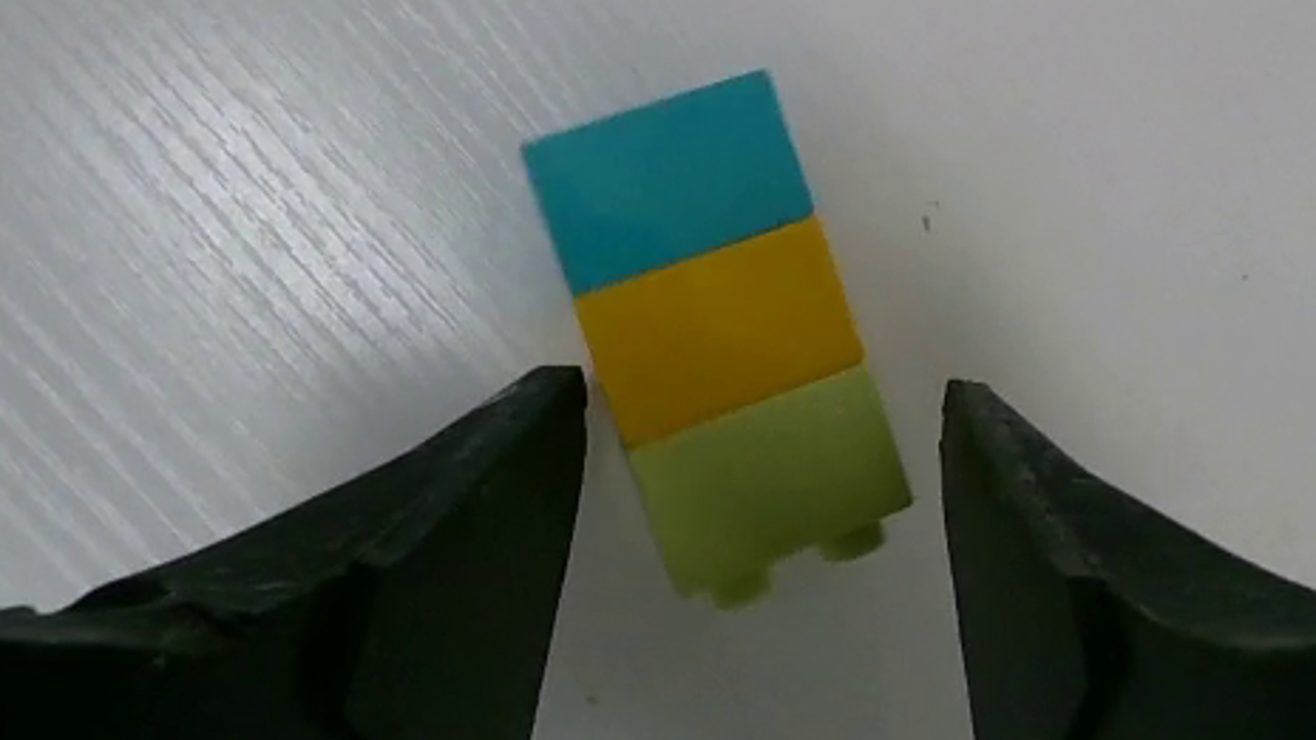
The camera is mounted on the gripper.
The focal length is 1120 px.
From one end to the other, the yellow brick at 727,327 is roughly 0.031 m.
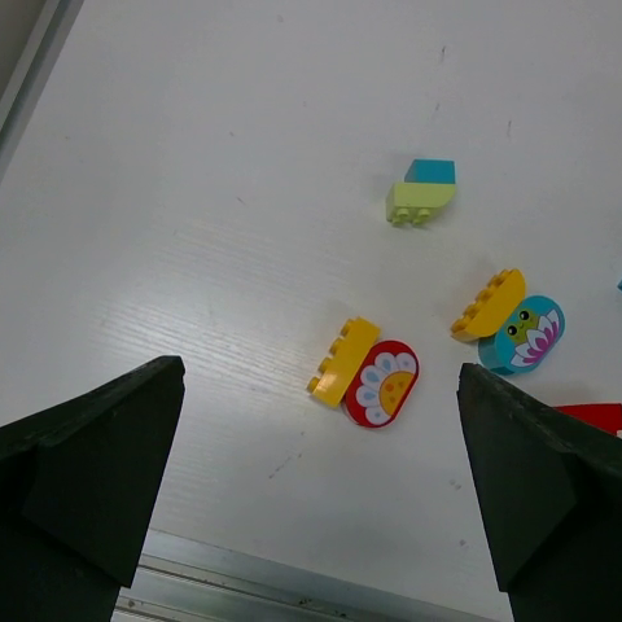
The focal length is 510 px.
From one end to the other, the yellow stud brick at 347,350 is roughly 0.062 m.
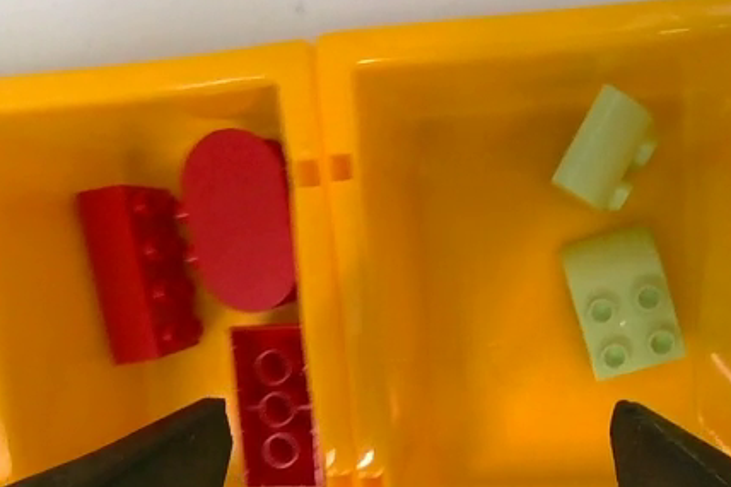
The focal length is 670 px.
From one end to the other, the green lego at 624,306 is roughly 0.048 m.
